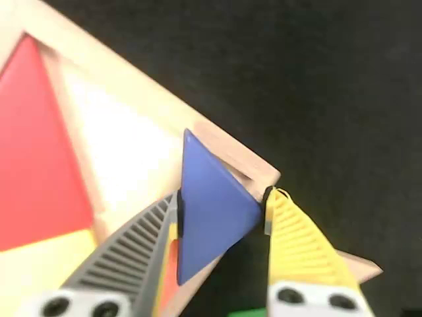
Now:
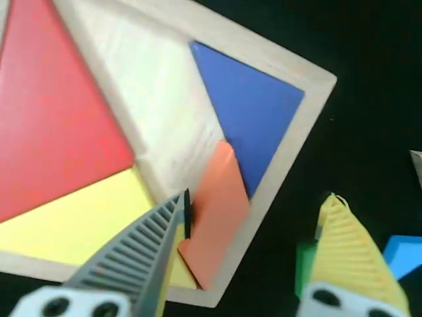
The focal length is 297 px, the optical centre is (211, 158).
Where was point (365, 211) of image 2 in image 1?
hidden
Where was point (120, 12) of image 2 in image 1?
[128, 105]
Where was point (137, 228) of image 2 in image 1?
on the gripper
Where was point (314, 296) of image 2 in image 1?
on the gripper
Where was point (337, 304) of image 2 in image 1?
on the gripper
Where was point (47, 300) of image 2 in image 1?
on the gripper
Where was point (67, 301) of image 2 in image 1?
on the gripper
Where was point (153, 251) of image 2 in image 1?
on the gripper
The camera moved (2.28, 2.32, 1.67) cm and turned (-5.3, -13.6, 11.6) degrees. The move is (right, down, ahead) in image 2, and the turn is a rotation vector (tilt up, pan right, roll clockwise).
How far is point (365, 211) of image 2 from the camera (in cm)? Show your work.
In image 1: hidden, so can't triangulate
Depth: about 16.1 cm
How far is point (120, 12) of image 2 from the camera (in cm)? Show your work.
In image 1: (128, 105)
Lens distortion: small
Without the rotation = (128, 105) rotated by (5.3, 13.6, -11.6) degrees = (188, 89)
Parallax in y = 89 - 12 = 77 px
Pixels from centre = 89 - 158 = -69 px
Depth = (focal length * move down - pixels from centre * move ahead) / parallax = (297 * 2.32 - (-69) * 1.67) / 77 = (689.04 - (-115.23)) / 77 = 804.27 / 77 = 10.4 cm
